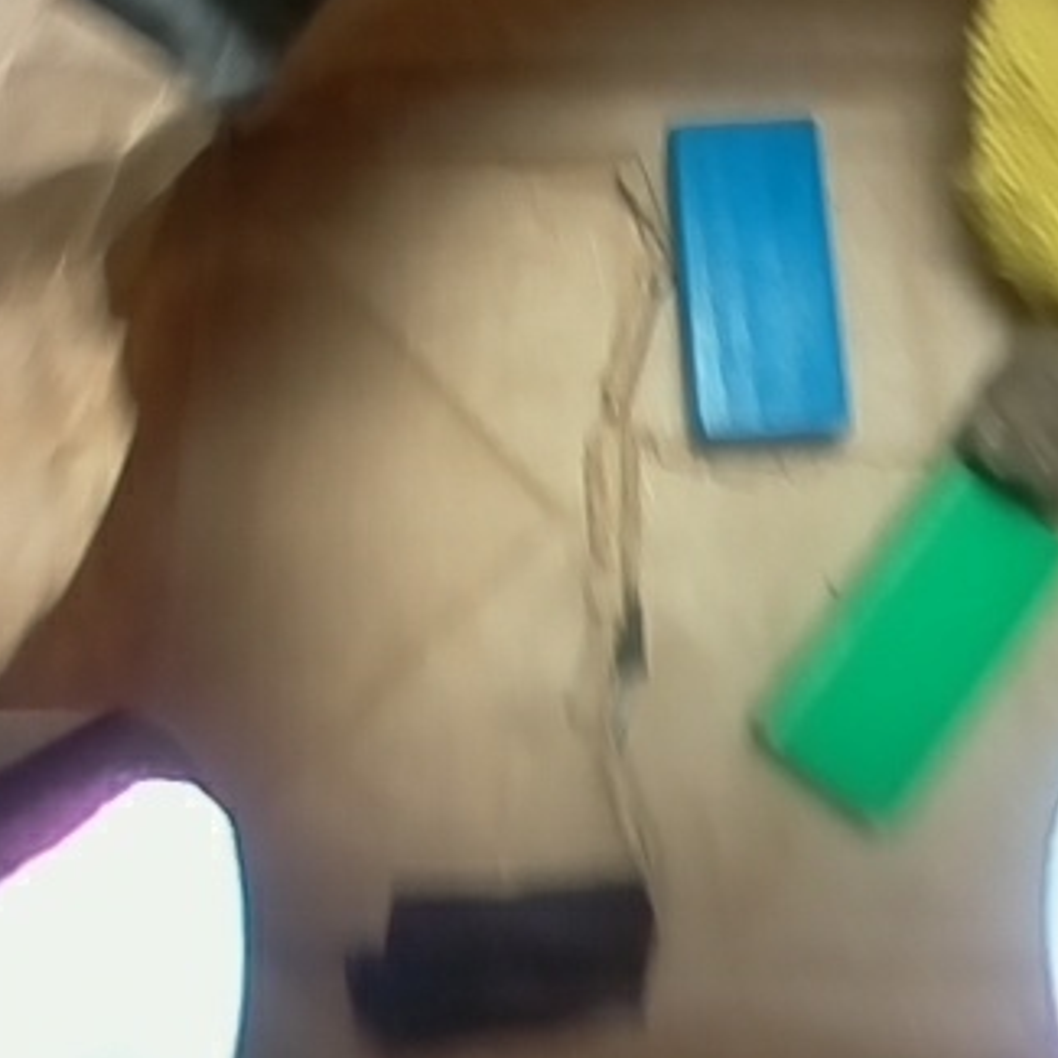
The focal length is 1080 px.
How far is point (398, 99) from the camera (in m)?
0.225
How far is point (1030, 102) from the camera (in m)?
0.174
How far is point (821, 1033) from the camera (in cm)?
18.9
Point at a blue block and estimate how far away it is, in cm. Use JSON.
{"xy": [766, 382], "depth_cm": 20.1}
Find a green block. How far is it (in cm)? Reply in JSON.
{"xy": [926, 626], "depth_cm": 19.1}
